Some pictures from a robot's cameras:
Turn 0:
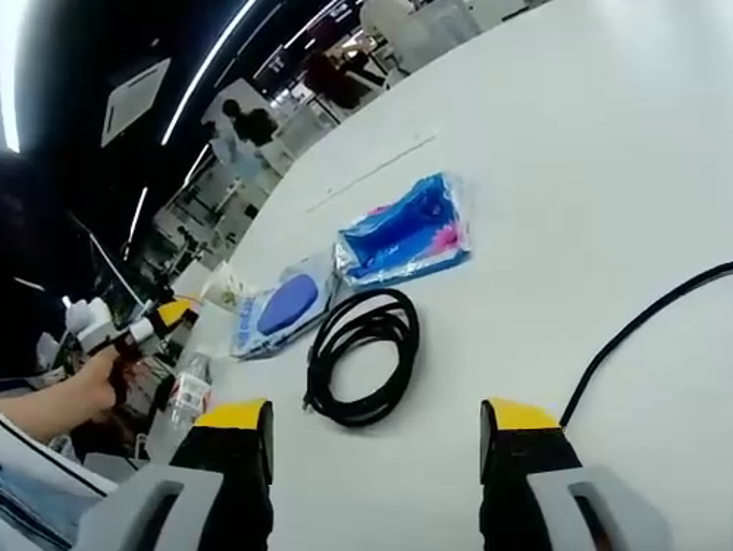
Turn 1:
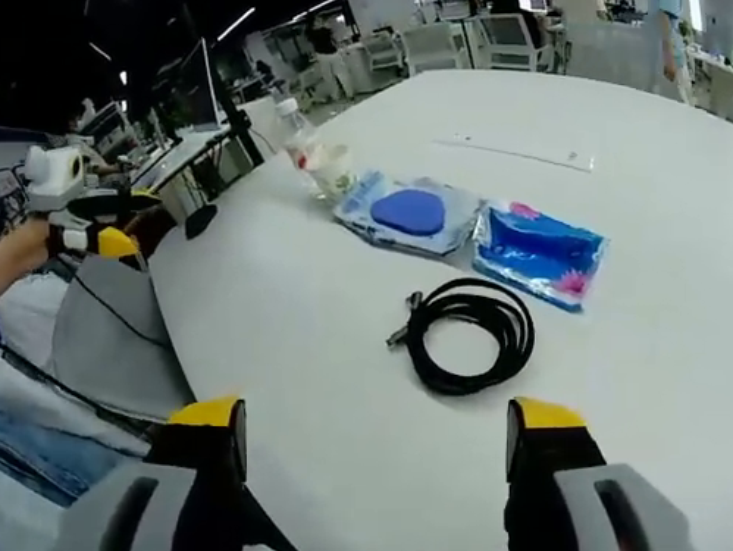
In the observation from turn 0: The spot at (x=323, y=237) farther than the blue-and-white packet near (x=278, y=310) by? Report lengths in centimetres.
roughly 7.6 centimeters
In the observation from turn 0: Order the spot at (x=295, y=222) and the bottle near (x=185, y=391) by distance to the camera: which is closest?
the bottle near (x=185, y=391)
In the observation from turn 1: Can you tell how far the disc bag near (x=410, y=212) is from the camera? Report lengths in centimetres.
roughly 39.0 centimeters
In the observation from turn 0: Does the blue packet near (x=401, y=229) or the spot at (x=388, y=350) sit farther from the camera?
the blue packet near (x=401, y=229)
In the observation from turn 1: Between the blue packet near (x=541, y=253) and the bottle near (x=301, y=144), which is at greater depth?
the bottle
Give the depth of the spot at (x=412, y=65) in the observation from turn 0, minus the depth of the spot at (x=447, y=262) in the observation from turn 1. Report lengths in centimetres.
98.8 centimeters
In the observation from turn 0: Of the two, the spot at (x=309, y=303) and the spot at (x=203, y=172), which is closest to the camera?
the spot at (x=309, y=303)
